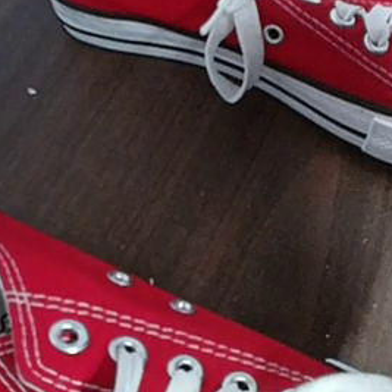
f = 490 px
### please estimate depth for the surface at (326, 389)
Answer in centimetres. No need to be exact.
12 centimetres

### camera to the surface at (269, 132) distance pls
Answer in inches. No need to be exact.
9 inches

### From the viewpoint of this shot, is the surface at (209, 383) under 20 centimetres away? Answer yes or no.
yes

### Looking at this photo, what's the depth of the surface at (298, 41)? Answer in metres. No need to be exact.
0.18 metres

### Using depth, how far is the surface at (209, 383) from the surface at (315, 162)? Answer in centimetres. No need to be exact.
12 centimetres

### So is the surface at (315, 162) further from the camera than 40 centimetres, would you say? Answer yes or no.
no

